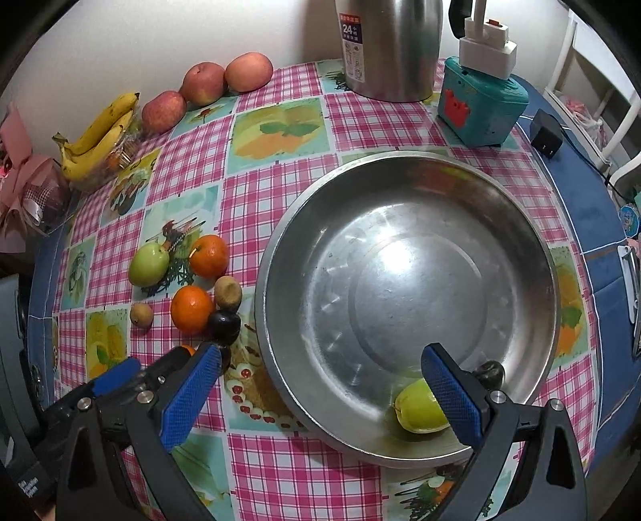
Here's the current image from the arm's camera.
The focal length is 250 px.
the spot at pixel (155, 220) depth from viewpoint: 244 millimeters.
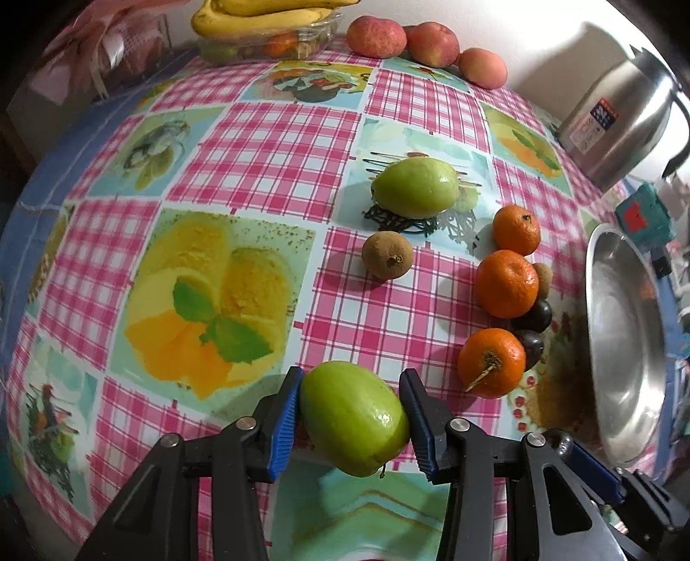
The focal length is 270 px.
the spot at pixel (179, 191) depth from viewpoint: 150 millimeters.
